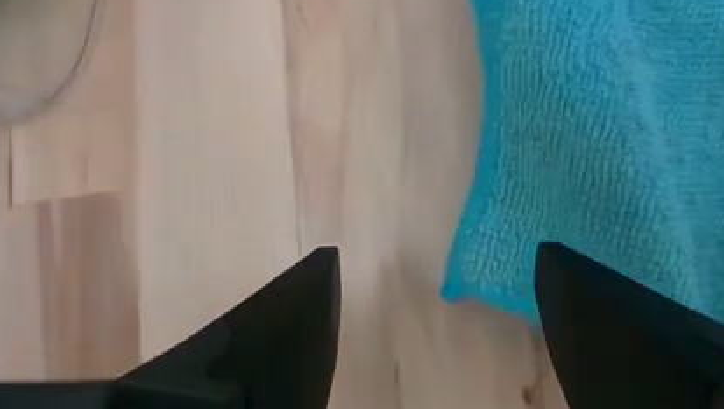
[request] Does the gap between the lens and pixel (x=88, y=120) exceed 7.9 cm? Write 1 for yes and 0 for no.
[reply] 1
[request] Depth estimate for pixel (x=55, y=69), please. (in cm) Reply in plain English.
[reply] That's 16.5 cm.
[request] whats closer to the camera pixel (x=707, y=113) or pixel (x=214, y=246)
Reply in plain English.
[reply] Pixel (x=707, y=113) is closest.
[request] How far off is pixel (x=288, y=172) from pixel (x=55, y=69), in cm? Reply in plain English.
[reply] About 7.8 cm.
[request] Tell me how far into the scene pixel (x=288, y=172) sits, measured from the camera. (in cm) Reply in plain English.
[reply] Pixel (x=288, y=172) sits about 14.8 cm away.
